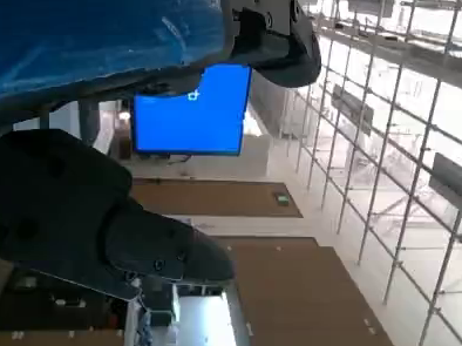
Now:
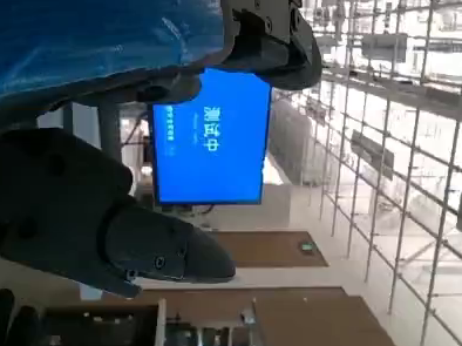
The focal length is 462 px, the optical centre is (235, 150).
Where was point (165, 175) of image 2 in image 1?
[144, 123]
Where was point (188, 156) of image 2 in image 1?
[168, 106]
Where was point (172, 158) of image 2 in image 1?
[152, 108]
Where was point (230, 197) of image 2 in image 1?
[209, 148]
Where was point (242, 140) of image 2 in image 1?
[223, 90]
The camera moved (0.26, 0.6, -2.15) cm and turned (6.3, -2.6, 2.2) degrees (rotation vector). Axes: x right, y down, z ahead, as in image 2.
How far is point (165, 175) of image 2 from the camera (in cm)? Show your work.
Same point in image 1: (144, 123)
Lens distortion: small
Without the rotation = (144, 123) rotated by (-6.3, 2.6, -2.2) degrees = (166, 177)
Shift in y = 177 - 175 = 2 px, too small to triangulate
Estimated depth ≈ 149.8 cm
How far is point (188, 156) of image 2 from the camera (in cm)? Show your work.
Same point in image 1: (168, 106)
Lens distortion: small
Without the rotation = (168, 106) rotated by (-6.3, 2.6, -2.2) degrees = (189, 159)
Shift in y = 159 - 156 = 3 px, too small to triangulate
Estimated depth ≈ 147.6 cm
